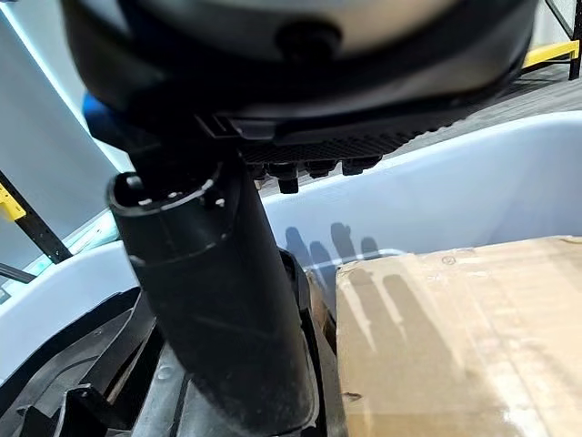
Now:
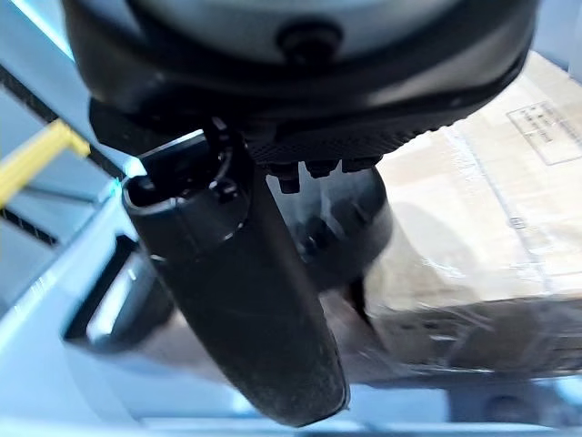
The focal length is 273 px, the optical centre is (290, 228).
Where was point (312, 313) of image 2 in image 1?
on the gripper
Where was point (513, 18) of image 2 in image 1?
on the gripper
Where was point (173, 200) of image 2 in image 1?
moved
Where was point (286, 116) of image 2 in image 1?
on the gripper
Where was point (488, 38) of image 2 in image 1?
on the gripper
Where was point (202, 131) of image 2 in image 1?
moved
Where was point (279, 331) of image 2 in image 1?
on the gripper
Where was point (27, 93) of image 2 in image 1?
out of view
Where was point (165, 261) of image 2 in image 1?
on the gripper
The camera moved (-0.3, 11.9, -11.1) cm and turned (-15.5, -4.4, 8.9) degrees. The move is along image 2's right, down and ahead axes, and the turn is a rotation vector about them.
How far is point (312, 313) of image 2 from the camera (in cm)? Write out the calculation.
In image 1: it moves with the camera, so can't triangulate
Depth ≈ 7.9 cm
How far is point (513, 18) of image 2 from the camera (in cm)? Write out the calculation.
In image 1: it moves with the camera, so can't triangulate
Depth ≈ 4.3 cm
